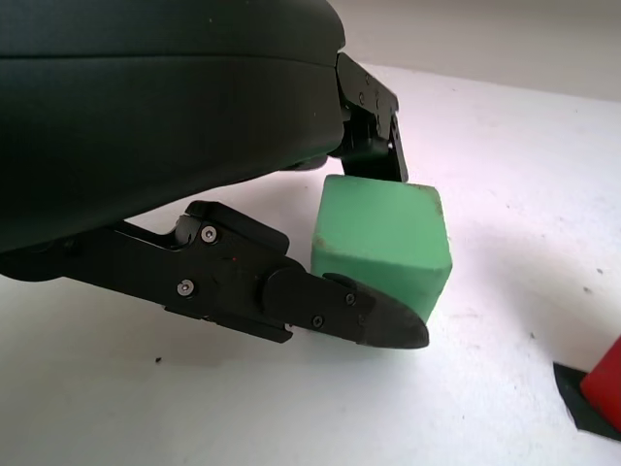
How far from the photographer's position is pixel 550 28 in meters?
0.427

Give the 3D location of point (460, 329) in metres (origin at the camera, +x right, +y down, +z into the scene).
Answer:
(0.070, 0.047, 0.177)

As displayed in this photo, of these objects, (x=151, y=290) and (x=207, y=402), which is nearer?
(x=151, y=290)

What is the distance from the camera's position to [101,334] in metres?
0.160

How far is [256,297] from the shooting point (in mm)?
93

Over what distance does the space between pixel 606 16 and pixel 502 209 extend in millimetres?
321

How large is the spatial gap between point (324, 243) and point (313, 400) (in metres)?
0.068

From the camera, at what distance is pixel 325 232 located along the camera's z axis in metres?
0.119

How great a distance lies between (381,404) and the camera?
0.480 feet

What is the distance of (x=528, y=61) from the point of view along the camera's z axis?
1.464 ft

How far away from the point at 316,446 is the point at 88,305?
11.7 cm

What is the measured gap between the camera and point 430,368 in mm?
159

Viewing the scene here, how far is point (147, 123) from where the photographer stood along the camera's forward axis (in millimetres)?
53

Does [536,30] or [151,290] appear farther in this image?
[536,30]

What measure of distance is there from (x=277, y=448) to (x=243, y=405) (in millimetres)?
20

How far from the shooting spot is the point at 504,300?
7.60 inches

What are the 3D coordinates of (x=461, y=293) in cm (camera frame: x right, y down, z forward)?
(7.8, 3.3, 19.5)

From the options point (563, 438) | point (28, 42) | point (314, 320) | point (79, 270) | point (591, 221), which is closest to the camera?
point (28, 42)

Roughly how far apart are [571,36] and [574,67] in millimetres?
34

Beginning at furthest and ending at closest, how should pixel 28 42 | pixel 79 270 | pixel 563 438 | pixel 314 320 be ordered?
pixel 563 438 → pixel 314 320 → pixel 79 270 → pixel 28 42

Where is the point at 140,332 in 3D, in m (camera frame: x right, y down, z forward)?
(-0.073, 0.044, 0.162)

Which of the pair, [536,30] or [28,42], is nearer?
[28,42]

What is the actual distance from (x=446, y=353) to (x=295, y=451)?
0.077 metres
